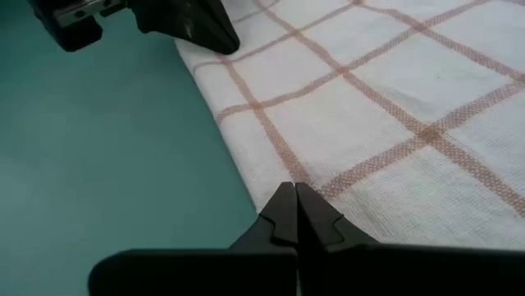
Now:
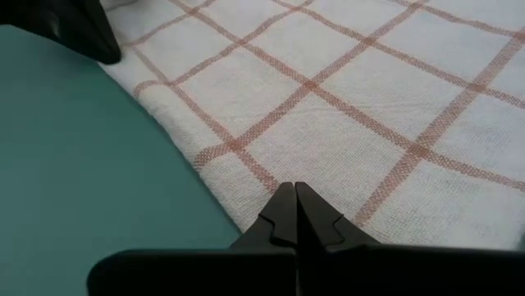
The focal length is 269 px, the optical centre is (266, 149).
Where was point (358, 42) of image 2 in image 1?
out of view
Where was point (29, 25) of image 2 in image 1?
moved
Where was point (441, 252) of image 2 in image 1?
on the gripper
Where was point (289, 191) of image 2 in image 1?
on the gripper
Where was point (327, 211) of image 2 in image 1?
on the gripper
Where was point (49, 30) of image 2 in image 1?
moved
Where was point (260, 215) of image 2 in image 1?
on the gripper
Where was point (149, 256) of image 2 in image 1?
on the gripper
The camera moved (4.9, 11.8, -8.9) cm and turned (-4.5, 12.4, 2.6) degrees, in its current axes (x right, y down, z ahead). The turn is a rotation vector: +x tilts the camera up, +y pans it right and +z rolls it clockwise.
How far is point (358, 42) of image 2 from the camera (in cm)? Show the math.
Match in image 1: out of view, so can't triangulate
Depth by eye ≈ 17.9 cm
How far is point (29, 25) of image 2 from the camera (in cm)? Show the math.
Match in image 1: it moved, so can't triangulate
Depth by eye ≈ 18.2 cm
